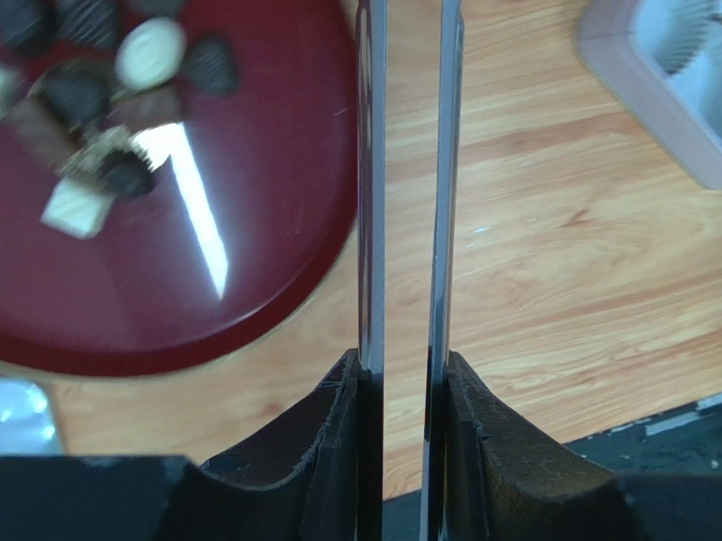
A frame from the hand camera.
Suppose a fan blew on the brown chocolate at (x=40, y=132) from the side that faces the centre of the picture. Which way would it get pushed, right or left?
Left.
Using clock directions with 12 straight ahead, is the plate at (x=134, y=302) nearer 3 o'clock or 9 o'clock for someone behind the camera facing the same way?
9 o'clock.
Which half of the picture would contain the part of the plate at (x=134, y=302), left or right, after a flip that keeps the left and right edges where they are?
Left.
